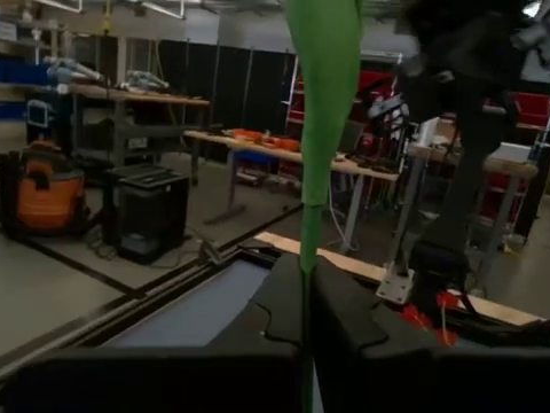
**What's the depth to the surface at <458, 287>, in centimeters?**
63cm or so.

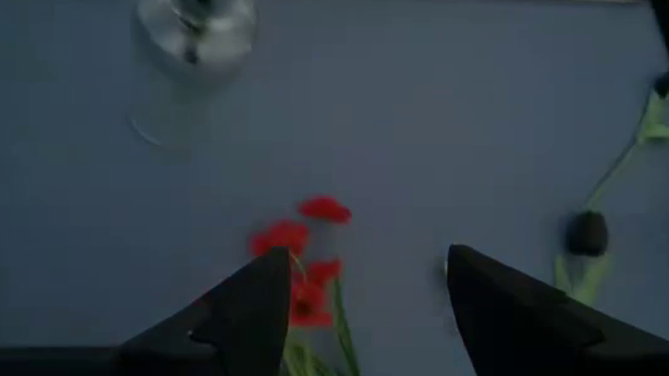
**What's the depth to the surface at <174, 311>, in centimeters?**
25cm or so.

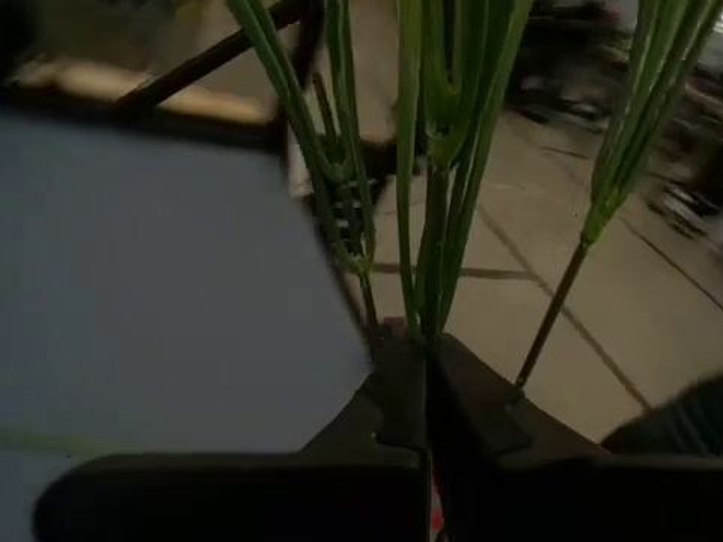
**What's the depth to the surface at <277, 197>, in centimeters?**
69cm or so.

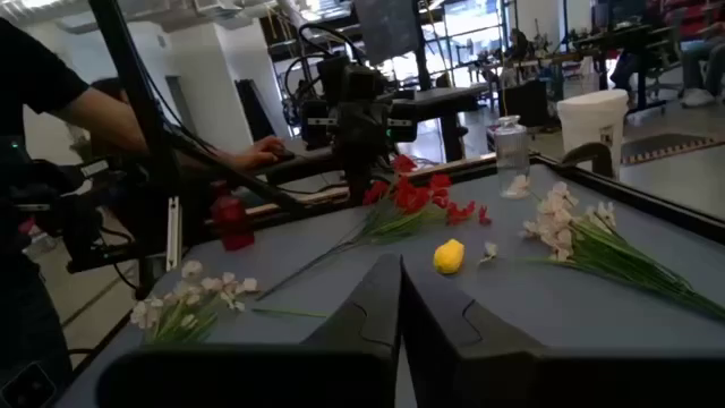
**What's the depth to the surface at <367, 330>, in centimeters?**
6cm or so.

